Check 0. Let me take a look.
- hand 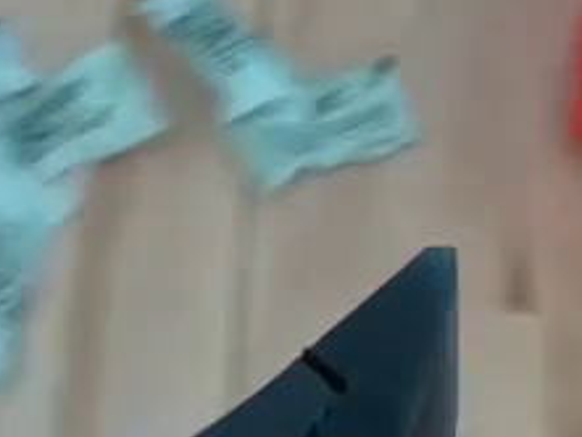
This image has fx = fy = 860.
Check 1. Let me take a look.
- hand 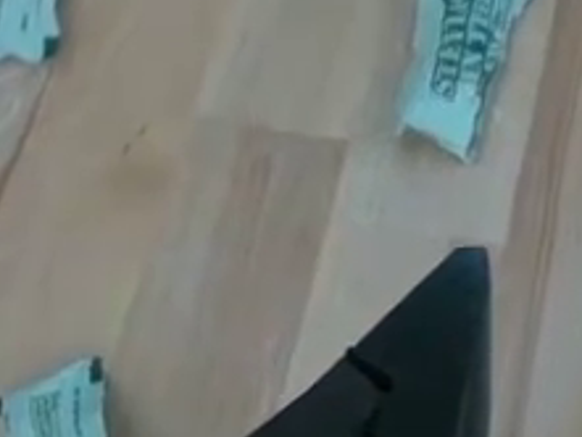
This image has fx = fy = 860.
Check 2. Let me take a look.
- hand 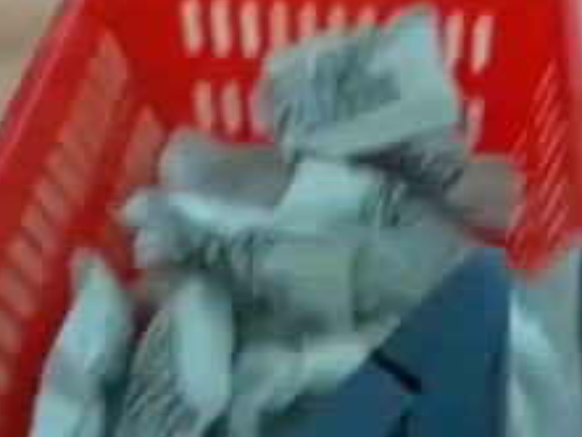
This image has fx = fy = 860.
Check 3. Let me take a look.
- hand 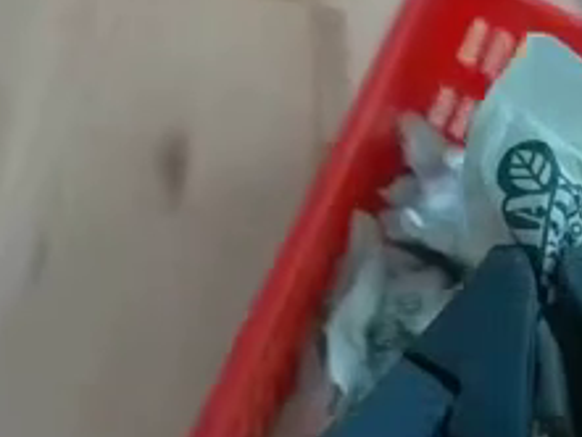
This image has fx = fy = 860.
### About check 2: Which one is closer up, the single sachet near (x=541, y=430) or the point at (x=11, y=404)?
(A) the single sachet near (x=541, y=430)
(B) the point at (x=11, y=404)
A

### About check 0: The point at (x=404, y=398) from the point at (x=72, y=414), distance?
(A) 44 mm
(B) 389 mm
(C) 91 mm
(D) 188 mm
D

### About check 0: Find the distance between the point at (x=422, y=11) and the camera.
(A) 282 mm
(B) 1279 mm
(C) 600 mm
A

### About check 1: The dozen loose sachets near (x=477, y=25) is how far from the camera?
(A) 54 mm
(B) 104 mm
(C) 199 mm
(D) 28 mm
C

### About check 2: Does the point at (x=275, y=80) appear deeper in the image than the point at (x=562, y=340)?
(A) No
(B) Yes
B

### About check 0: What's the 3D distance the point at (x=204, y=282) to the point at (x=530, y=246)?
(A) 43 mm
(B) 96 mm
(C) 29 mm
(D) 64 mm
B

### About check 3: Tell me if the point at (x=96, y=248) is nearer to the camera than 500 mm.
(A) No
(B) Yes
B

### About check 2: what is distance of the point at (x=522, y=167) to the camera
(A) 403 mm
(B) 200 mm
B

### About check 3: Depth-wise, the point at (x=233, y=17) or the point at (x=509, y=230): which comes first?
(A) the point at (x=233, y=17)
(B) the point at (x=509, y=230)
B

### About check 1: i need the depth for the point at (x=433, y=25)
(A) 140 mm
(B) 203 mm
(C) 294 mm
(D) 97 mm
B

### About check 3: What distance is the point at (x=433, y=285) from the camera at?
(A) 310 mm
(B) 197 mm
B

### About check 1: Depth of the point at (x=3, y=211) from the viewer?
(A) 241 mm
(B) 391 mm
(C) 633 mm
A

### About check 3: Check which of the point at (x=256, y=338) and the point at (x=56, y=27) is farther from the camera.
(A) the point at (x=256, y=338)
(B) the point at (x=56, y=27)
B

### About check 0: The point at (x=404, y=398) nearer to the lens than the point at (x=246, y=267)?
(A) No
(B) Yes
B

